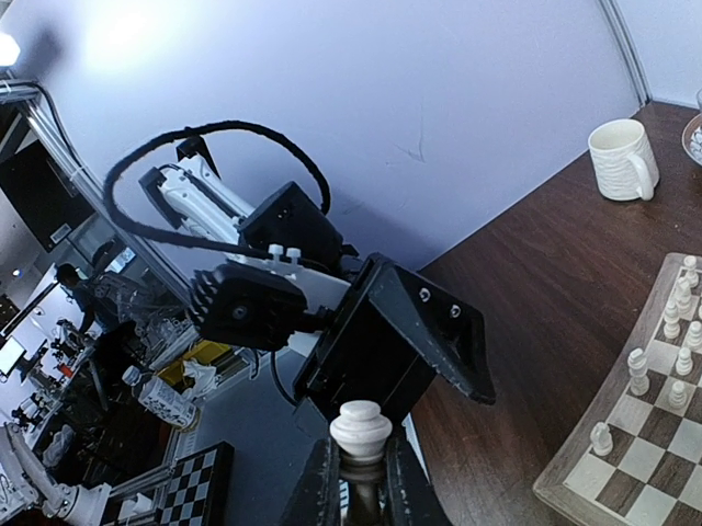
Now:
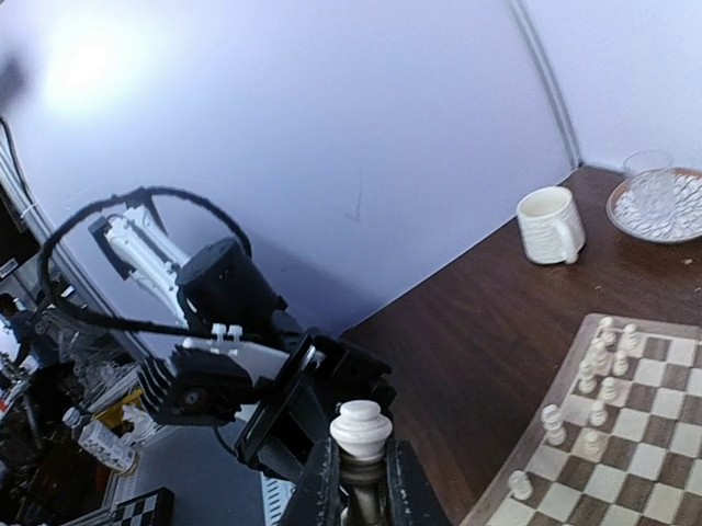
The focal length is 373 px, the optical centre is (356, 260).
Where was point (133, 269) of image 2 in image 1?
[185, 217]
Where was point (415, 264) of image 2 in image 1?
[482, 204]
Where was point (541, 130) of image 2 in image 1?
[605, 64]
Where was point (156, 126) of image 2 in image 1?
[202, 75]
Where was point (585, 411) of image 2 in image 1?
[669, 359]
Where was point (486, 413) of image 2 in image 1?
[563, 359]
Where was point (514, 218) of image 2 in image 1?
[585, 153]
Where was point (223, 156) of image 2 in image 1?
[275, 98]
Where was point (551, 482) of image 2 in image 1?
[633, 437]
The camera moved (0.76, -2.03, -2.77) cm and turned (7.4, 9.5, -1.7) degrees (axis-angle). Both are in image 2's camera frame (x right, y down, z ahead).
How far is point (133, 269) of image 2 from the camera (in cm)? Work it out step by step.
In image 1: (185, 217)
Lens distortion: too large to triangulate
Estimated depth ≈ 42.3 cm
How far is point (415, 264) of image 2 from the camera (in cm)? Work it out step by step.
In image 1: (482, 204)
Lens distortion: small
Corrected for the turn = (482, 204) rotated by (-7.4, -9.5, 1.7) degrees = (416, 257)
Disparity in y = 257 - 264 = -7 px, too small to triangulate
Estimated depth ≈ 74.6 cm
